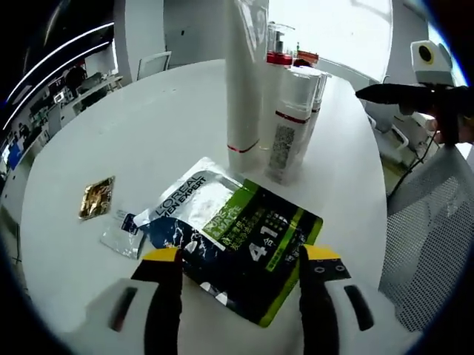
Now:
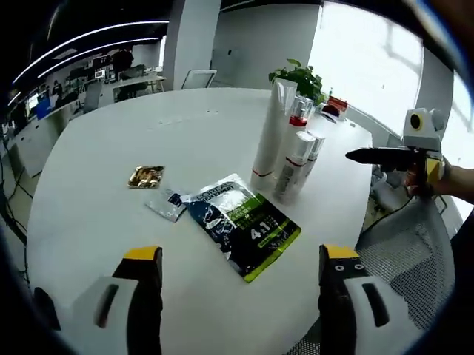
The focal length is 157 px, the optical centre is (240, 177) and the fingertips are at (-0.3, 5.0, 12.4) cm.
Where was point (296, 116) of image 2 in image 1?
[275, 52]
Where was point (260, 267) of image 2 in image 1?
[277, 300]
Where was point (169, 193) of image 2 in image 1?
[122, 216]
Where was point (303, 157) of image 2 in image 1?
[306, 107]
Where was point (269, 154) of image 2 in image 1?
[247, 113]
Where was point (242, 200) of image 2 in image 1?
[224, 197]
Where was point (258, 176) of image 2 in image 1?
[238, 153]
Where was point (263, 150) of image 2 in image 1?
[236, 111]
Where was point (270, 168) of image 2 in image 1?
[254, 136]
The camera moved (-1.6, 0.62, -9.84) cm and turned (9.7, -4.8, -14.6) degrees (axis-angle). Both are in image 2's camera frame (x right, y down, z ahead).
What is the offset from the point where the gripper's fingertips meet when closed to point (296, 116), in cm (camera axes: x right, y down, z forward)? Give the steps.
Same point in image 1: (275, 52)
Lens distortion: too large to triangulate
Estimated depth ≈ 23.7 cm
Right of the camera ≈ 9.4 cm
Down from the camera ≈ -10.2 cm
Offset = (right, down, depth) - fingertips = (9.4, -10.2, 23.7) - (-0.3, 5.0, 12.4) = (9.7, -15.2, 11.3) cm
Between the fingers? no
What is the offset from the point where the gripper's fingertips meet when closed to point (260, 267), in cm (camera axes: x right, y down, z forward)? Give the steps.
Same point in image 1: (277, 300)
Lens distortion: too large to triangulate
Estimated depth ≈ 17.3 cm
Right of the camera ≈ 2.5 cm
Down from the camera ≈ 11.4 cm
Offset = (right, down, depth) - fingertips = (2.5, 11.4, 17.3) - (-0.3, 5.0, 12.4) = (2.8, 6.4, 4.9) cm
Between the fingers? no
